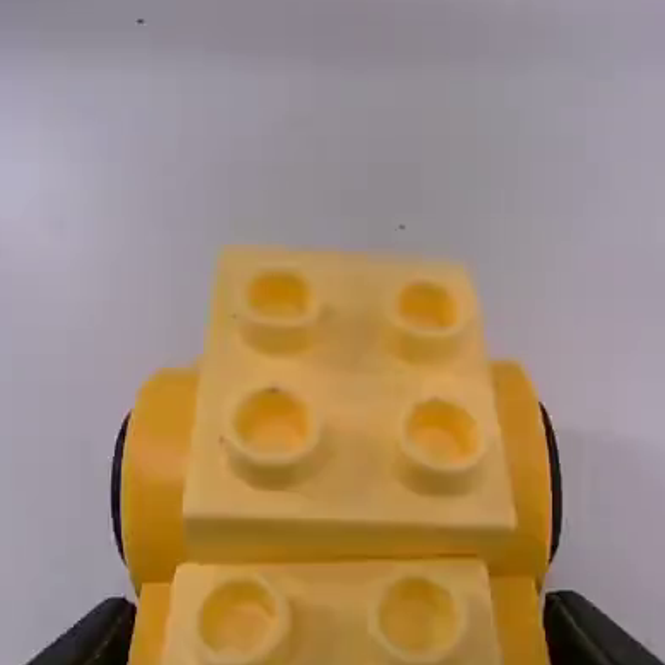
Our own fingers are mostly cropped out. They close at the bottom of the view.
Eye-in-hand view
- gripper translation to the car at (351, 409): right: 0 millimeters, up: 38 millimeters, back: 4 millimeters
